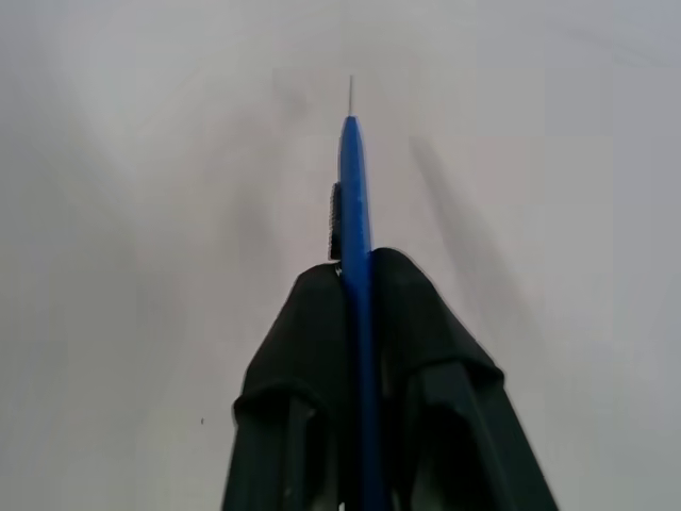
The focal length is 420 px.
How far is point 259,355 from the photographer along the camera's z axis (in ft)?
0.21

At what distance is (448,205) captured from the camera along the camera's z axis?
190mm

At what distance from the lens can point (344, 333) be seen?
6.8 centimetres

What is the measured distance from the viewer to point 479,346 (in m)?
0.07

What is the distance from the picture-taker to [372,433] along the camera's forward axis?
0.06 meters

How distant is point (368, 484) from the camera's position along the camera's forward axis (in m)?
0.06

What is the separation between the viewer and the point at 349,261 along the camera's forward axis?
0.08 m

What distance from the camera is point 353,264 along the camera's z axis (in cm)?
8.3

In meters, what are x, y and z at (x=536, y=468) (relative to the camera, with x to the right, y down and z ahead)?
(0.028, 0.030, 0.056)

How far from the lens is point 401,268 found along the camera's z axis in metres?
0.08
